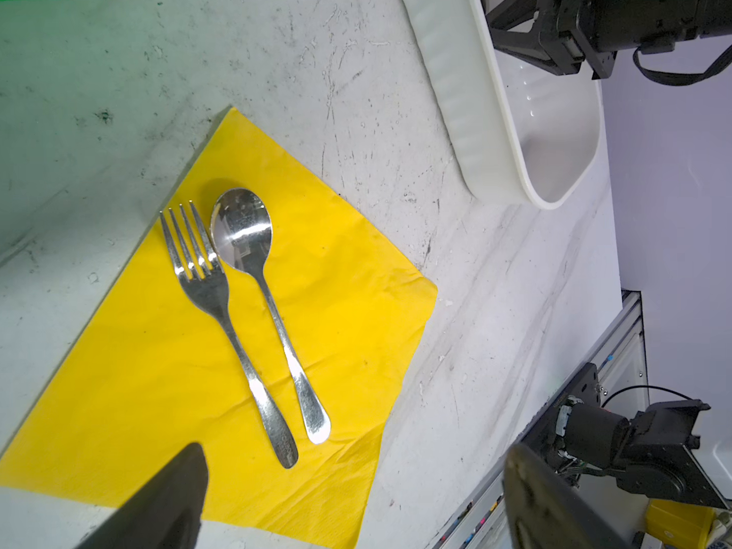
[request] How much should the hand move in the plane perpendicular to the gripper's axis to point right at the spoon in inches?
[reply] left: 2.4; up: 1.1
[request] Work out how far the gripper fingertips are from the silver fork. In inches, please.
[reply] 5.3
[request] How far would my fingertips travel in a straight line to get to the yellow napkin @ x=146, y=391 in inches?
[reply] 5.4
[request] With 10 inches more along my pointing direction, would I still be short of the spoon? Return a boolean.
[reply] false
